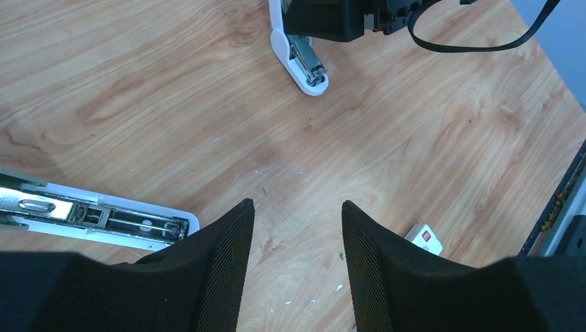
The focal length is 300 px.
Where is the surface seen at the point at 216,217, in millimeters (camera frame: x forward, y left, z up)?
(227, 62, -37)

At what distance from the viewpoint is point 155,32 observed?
0.774 ft

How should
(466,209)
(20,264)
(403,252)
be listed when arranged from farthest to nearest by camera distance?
1. (466,209)
2. (403,252)
3. (20,264)

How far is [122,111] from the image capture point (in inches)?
8.51

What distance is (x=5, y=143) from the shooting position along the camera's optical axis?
0.187 m

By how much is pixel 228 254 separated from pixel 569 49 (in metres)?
0.615

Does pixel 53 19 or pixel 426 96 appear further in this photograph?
pixel 426 96

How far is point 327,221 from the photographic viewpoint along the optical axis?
0.260 metres

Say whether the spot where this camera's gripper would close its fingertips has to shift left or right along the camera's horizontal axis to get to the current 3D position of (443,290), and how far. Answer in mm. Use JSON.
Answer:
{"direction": "right", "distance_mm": 23}

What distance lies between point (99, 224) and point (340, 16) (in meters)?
0.204

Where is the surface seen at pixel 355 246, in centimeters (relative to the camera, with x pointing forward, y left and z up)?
(10.7, -2.0, -2.8)

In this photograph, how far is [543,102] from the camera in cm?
42.3

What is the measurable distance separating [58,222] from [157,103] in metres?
0.104

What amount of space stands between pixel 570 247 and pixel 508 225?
10.5cm

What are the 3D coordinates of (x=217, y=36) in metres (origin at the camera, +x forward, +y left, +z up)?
(0.255, 0.070, 0.114)

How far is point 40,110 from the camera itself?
0.647 ft

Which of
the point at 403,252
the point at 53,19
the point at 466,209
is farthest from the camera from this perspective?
the point at 466,209

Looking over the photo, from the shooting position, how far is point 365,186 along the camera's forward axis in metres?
0.282

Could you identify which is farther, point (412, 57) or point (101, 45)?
point (412, 57)

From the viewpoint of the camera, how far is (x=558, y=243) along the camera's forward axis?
378 millimetres

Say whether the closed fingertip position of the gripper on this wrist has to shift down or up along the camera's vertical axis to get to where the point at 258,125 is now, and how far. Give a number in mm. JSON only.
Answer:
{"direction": "up", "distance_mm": 55}

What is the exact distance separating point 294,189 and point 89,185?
5.86 inches

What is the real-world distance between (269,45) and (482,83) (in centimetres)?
28.3

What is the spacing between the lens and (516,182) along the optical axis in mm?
366

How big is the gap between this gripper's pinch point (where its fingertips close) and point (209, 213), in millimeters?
102

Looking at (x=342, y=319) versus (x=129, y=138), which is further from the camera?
(x=342, y=319)

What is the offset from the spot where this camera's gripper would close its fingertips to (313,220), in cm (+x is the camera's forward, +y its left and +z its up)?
(10.6, -1.4, -2.6)
